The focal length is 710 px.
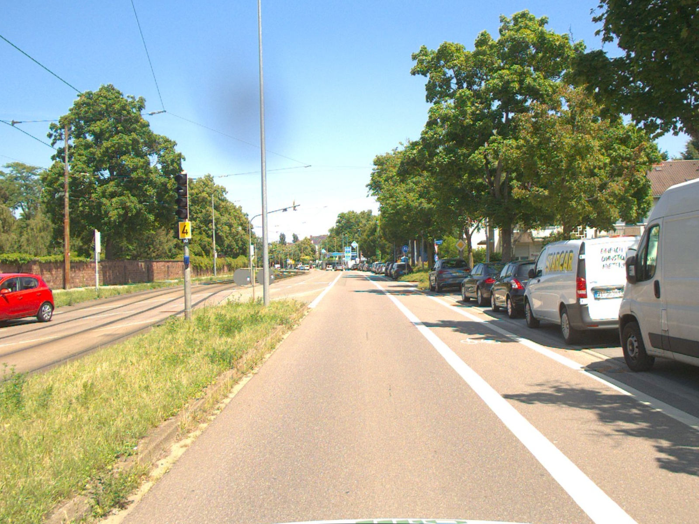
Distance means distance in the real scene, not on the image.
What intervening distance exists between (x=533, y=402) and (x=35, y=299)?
59.1 ft

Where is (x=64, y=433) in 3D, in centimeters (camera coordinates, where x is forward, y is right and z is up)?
(562, -223, -128)

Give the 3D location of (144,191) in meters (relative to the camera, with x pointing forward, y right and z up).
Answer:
(58.30, -16.78, 5.55)

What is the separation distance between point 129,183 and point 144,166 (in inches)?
105

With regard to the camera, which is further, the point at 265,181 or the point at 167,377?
the point at 265,181

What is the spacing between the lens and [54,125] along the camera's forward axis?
6103 cm

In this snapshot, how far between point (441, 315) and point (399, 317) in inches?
54.5

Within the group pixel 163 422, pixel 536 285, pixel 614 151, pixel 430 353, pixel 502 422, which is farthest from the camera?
pixel 614 151

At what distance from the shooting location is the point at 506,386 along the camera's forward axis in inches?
339

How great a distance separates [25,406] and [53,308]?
54.9 ft

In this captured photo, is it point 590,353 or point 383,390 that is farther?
point 590,353

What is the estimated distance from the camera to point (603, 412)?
7113mm

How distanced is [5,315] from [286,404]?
15.7 metres

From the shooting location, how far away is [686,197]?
8308 millimetres

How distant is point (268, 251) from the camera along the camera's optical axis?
20548 millimetres

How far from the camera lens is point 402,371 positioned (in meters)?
9.77

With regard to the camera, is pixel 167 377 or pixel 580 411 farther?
pixel 167 377

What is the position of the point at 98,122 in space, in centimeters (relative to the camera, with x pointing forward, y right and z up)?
(6105, -2140, 1138)

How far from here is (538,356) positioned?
37.3 feet

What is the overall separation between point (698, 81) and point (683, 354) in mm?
7261

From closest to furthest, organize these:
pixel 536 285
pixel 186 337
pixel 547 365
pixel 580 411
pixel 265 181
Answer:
pixel 580 411, pixel 547 365, pixel 186 337, pixel 536 285, pixel 265 181

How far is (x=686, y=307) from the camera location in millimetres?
8264

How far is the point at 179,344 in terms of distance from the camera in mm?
11297
